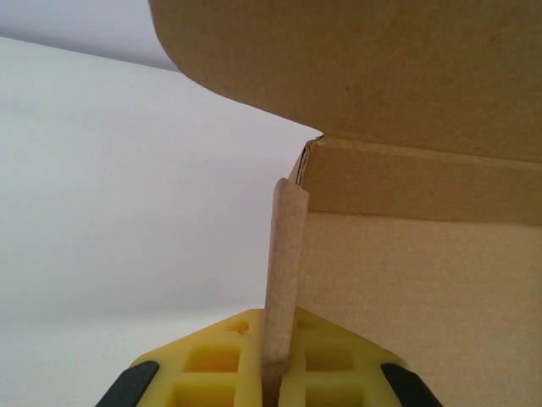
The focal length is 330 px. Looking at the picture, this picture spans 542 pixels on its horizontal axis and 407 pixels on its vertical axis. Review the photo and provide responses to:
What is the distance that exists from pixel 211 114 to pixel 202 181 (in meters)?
0.11

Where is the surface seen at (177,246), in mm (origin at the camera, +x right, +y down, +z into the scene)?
(-82, 38, 299)

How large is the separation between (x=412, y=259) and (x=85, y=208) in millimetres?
267

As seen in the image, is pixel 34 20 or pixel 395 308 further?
pixel 34 20

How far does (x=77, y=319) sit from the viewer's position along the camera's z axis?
23.8 cm

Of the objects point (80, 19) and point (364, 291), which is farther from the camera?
point (80, 19)

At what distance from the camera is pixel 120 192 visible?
0.31 m

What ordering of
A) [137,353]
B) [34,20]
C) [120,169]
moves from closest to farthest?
[137,353] → [120,169] → [34,20]

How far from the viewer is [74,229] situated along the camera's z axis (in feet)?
0.90

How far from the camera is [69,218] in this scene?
0.911ft

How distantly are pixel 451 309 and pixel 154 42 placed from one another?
1.427 ft

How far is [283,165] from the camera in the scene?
409mm

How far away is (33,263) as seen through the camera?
24.9 cm

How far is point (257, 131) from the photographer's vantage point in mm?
428

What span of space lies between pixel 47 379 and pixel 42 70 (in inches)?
12.33

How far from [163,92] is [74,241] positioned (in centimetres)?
21.8

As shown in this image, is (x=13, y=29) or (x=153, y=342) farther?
(x=13, y=29)

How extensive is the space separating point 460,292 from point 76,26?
46.7 cm

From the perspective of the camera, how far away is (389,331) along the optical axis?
0.437 ft

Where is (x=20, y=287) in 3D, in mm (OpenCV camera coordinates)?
(-178, 61, 237)

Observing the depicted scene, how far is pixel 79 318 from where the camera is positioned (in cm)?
23.9

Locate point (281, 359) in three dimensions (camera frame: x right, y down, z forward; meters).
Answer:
(0.002, 0.028, 0.060)

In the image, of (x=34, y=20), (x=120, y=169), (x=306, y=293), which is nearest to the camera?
(x=306, y=293)
